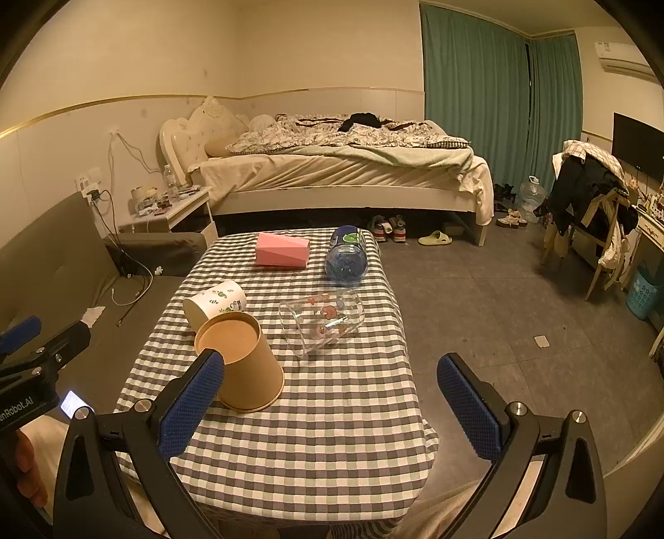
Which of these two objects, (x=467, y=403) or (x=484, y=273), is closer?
(x=467, y=403)

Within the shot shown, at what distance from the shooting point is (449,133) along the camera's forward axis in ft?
8.005

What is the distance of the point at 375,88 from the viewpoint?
2197 millimetres

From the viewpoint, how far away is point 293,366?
0.304 metres

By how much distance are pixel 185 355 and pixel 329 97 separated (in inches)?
113.53

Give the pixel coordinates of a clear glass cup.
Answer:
[321,321]

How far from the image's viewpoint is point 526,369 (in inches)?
29.96

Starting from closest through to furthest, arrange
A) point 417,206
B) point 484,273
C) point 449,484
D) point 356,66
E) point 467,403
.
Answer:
point 467,403, point 449,484, point 484,273, point 417,206, point 356,66

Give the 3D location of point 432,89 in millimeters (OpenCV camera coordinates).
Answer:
(1146, -2151, 2154)

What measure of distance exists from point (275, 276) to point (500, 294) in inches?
48.16

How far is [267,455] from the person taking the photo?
0.680 ft

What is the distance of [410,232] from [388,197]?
1.217ft

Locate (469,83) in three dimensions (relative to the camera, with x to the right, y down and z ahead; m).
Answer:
(1.631, -2.318, 2.026)

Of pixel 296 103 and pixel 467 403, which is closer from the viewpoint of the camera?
pixel 467 403

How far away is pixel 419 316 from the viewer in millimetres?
1073

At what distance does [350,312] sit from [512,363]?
0.883 m

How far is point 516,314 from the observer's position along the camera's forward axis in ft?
3.365

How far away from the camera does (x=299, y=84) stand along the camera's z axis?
2.200 meters
